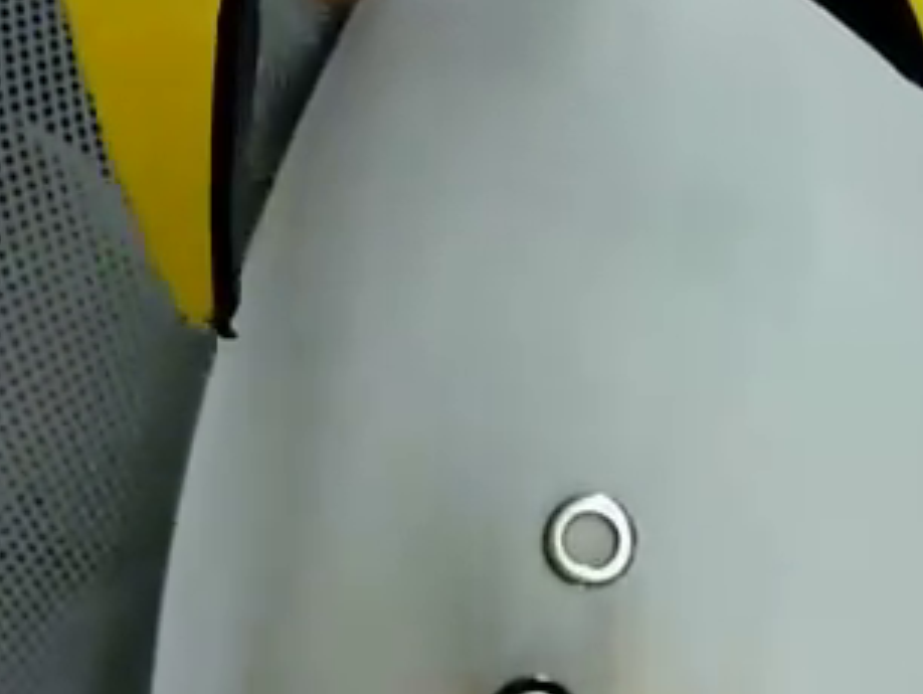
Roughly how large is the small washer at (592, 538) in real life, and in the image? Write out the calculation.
Actual span ≈ 1.9 cm
Endpoints: (544, 538), (634, 538)
Apparent span = 634 − 544 = 90 px
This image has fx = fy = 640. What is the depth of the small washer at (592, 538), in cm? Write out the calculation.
Depth = focal length × actual span ÷ apparent span = 640 × 1.9 ÷ 90 = 13.5 cm
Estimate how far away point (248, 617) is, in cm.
13.1
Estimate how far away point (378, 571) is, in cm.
13.2
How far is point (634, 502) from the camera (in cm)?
13.3
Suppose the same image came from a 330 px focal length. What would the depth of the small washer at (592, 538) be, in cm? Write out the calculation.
Depth = focal length × actual span ÷ apparent span = 330 × 1.9 ÷ 90 = 7.0 cm
